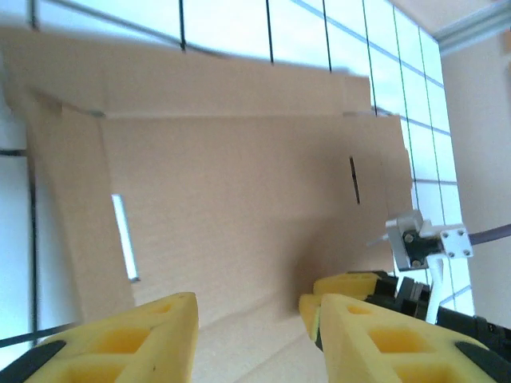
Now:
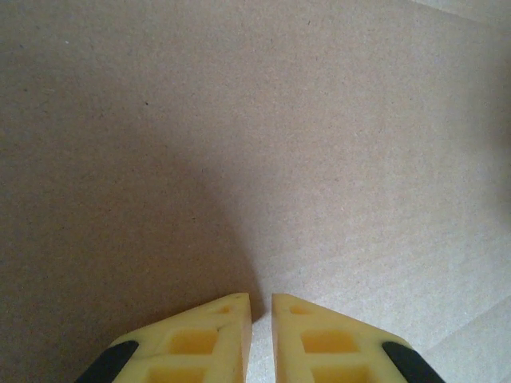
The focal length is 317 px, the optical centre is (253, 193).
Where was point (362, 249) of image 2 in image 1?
[214, 212]
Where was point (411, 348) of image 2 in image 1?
on the gripper
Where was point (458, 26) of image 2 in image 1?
[261, 107]
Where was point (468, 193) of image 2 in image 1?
[283, 189]
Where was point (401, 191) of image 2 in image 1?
[235, 185]
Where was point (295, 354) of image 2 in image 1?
on the gripper
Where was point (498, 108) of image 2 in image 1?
[297, 145]
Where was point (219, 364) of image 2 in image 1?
on the gripper
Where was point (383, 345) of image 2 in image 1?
on the gripper
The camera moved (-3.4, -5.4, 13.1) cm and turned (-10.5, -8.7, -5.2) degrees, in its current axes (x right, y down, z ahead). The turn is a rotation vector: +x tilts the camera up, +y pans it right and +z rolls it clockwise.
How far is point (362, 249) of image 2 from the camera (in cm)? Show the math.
In image 1: (214, 212)
Lens distortion: small
Without the rotation = (214, 212) rotated by (10.5, 8.7, 5.2) degrees = (263, 152)
Disparity in x = 263 - 362 = -99 px
Pixels from centre = 263 - 253 = 10 px
Depth = (focal length * move right - pixels from centre * move ahead) / disparity = (317 * (-3.4) - 10 * 13.1) / (-99) = (-1077.8 - 131) / (-99) = -1208.8 / (-99) = 12.2 cm
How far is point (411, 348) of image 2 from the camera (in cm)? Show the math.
In image 1: it moves with the camera, so can't triangulate
Depth: about 6.3 cm
